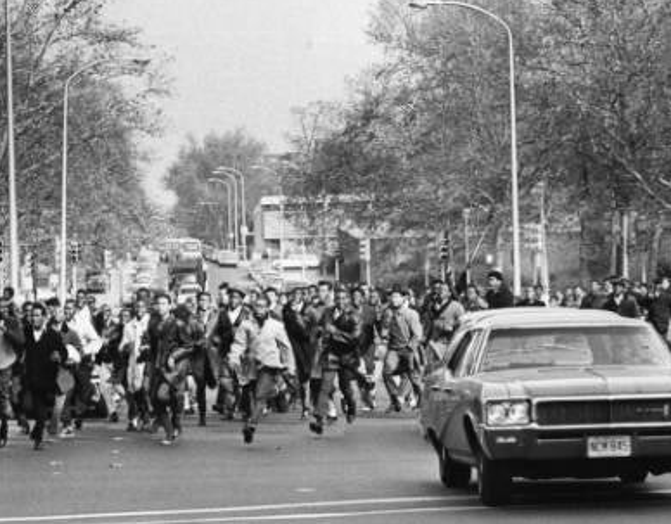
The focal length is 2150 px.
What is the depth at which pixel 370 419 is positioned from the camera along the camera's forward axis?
2966cm

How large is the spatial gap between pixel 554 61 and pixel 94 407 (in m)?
33.8

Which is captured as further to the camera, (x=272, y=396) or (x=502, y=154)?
(x=502, y=154)

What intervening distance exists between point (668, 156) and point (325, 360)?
125 ft

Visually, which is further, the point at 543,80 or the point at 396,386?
the point at 543,80

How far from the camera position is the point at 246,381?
27.0 metres

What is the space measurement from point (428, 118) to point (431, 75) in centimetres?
221

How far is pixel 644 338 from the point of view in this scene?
55.8ft

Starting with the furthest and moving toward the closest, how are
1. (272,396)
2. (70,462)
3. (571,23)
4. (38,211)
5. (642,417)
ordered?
(38,211) > (571,23) > (272,396) > (70,462) > (642,417)

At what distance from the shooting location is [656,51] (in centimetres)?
6091

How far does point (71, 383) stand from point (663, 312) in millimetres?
15721

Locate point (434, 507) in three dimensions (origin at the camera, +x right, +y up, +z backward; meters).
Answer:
(0.75, -1.86, -16.35)

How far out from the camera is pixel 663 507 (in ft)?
52.1

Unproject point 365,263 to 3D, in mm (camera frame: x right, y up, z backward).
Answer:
(1112, -64, -79158)

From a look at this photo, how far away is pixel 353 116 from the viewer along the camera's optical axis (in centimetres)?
7839

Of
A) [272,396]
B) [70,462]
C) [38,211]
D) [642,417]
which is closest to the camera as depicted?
[642,417]

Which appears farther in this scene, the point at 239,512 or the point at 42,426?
the point at 42,426

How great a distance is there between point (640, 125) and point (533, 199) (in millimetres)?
14292

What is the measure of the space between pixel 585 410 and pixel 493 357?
152 centimetres

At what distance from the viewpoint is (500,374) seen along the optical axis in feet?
54.3

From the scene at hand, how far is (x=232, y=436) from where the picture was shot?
26.7 m

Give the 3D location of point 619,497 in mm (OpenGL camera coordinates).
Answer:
(2219, -1836, -16860)

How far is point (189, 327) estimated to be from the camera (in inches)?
1019
